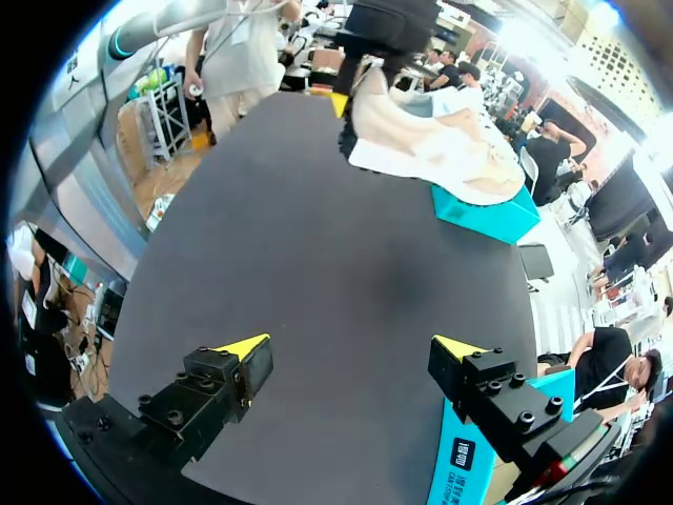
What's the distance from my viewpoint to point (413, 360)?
0.346m

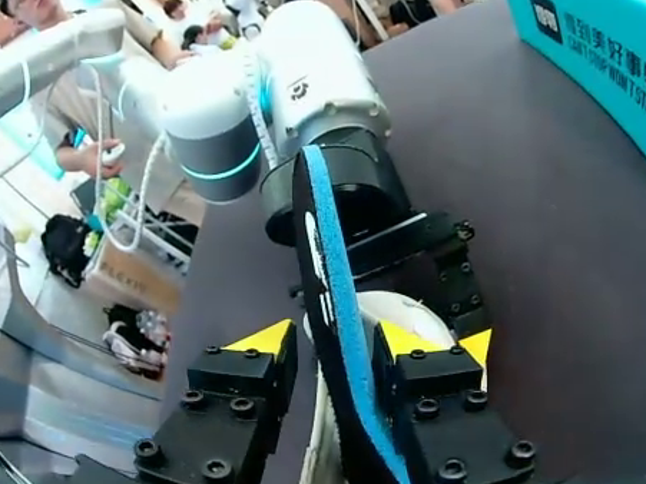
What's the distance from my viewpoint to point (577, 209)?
0.176m

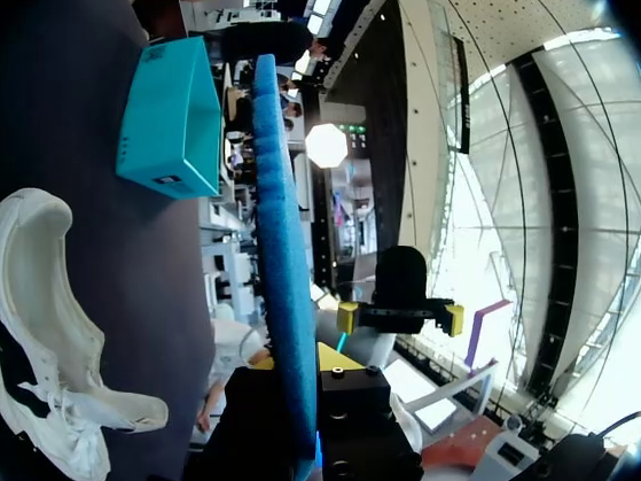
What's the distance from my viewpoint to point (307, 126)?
5.928m

